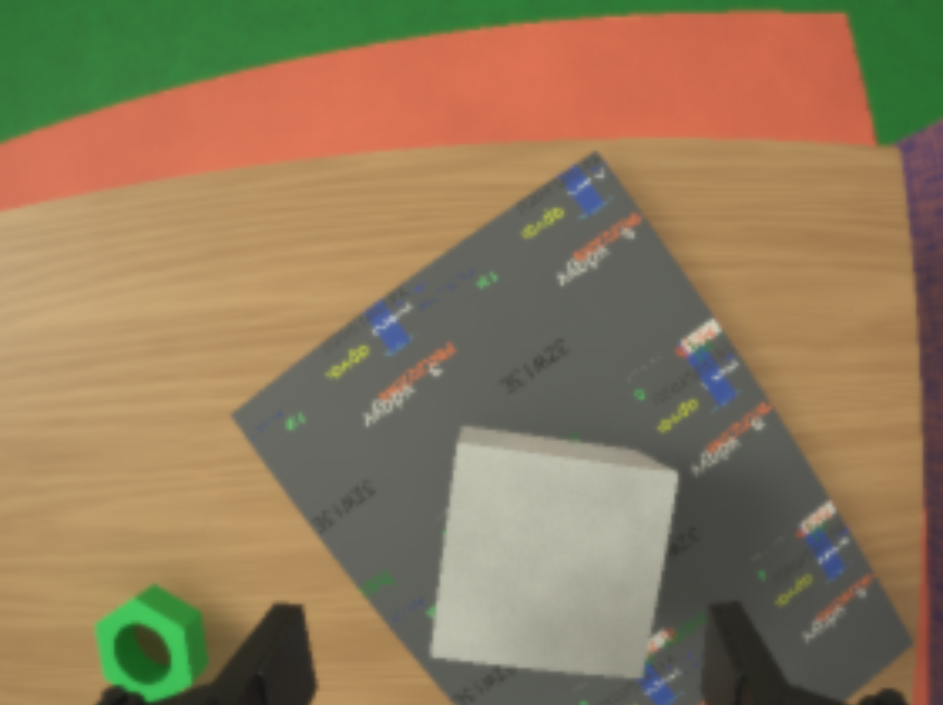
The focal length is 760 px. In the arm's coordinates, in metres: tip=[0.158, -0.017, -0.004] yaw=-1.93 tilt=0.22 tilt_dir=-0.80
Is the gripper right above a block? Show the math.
Block: at (552, 555)
Spot straight below the gripper: (496, 573)
Gap right in the image ≈ 0.015 m
Gap up in the image ≈ 0.005 m
Image right, in the arm's axes = (cos(yaw), sin(yaw)) = (cos(-1.93), sin(-1.93)) = (-0.352, -0.936)
Image up, in the arm's axes = (-sin(yaw), cos(yaw)) = (0.936, -0.352)
Move = gap right * image right + gap up * image up = 0.015 * (-0.352, -0.936) + 0.005 * (0.936, -0.352) = (-0.001, -0.016) m
Target = tip + move = (0.158, -0.017) + (-0.001, -0.016) = (0.157, -0.033) m
Length of the move = sqrt((-0.001)^2 + (-0.016)^2) = 0.016 m
Lined up (within 0.02 m)? 0.016 < 0.02, so yes
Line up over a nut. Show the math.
Nut: at (135, 659)
Spot straight below the gripper: (496, 573)
Gap right in the image ≈ -0.143 m
Gap up in the image ≈ -0.054 m
Image right, in the arm's axes = (cos(yaw), sin(yaw)) = (cos(-1.93), sin(-1.93)) = (-0.352, -0.936)
Image up, in the arm's axes = (-sin(yaw), cos(yaw)) = (0.936, -0.352)
Move = gap right * image right + gap up * image up = -0.143 * (-0.352, -0.936) + (-0.054) * (0.936, -0.352) = (0.000, 0.153) m
Target = tip + move = (0.158, -0.017) + (0.000, 0.153) = (0.158, 0.136) m
Length of the move = sqrt(0.000^2 + 0.153^2) = 0.153 m
Lined up before the move (within 0.02 m)? 0.153 >= 0.02, so no
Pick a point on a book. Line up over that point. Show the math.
Book: at (582, 367)
Spot straight below the gripper: (496, 573)
Gap right in the image ≈ 0.032 m
Gap up in the image ≈ 0.056 m
Image right, in the arm's axes = (cos(yaw), sin(yaw)) = (cos(-1.93), sin(-1.93)) = (-0.352, -0.936)
Image up, in the arm's axes = (-sin(yaw), cos(yaw)) = (0.936, -0.352)
Move = gap right * image right + gap up * image up = 0.032 * (-0.352, -0.936) + 0.056 * (0.936, -0.352) = (0.041, -0.050) m
Target = tip + move = (0.158, -0.017) + (0.041, -0.050) = (0.199, -0.067) m
Length of the move = sqrt(0.041^2 + (-0.050)^2) = 0.065 m
Lined up before the move (within 0.02 m)? 0.065 >= 0.02, so no
